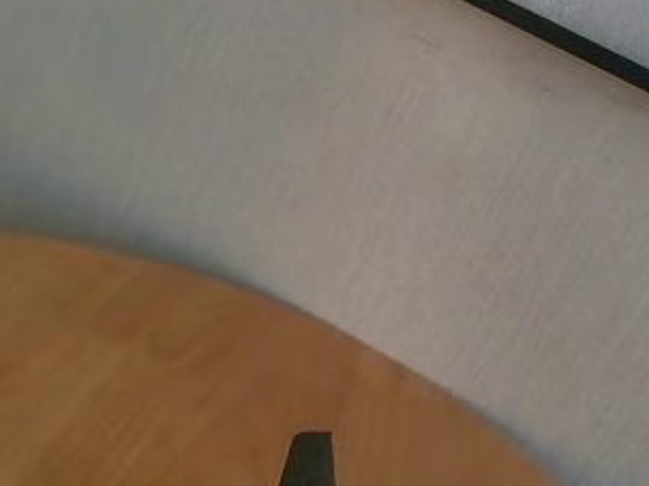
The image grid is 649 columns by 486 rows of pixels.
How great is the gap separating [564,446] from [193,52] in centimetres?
36.2

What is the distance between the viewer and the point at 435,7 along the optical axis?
19.91 inches

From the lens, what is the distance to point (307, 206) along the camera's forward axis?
57.9 centimetres

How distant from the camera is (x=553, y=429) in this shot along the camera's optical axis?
54.6cm

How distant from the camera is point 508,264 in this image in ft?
1.738

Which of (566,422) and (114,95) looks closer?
(566,422)

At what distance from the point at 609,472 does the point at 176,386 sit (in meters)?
0.282

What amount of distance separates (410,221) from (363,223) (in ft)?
0.109

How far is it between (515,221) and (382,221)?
0.089m

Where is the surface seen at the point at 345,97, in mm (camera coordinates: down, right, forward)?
(-93, 15, 546)

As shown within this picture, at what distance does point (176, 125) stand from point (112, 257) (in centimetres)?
10.2

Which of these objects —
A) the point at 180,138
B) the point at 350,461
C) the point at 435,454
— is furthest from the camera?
the point at 180,138

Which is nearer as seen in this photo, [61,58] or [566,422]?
[566,422]

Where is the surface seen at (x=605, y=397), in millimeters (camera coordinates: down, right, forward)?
(100, 180, 525)

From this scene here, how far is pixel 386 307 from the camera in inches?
22.60

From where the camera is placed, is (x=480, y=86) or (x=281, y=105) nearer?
(x=480, y=86)

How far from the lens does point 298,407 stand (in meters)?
0.498

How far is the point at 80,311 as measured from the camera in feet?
1.675

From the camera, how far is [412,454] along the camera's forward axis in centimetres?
49.3

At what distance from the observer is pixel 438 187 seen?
53.6cm

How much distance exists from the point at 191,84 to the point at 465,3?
20.0cm

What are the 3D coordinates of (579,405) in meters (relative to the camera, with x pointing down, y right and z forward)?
(0.106, 0.165, 0.534)

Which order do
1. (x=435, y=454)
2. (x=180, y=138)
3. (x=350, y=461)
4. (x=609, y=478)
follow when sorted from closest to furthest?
(x=350, y=461) → (x=435, y=454) → (x=609, y=478) → (x=180, y=138)
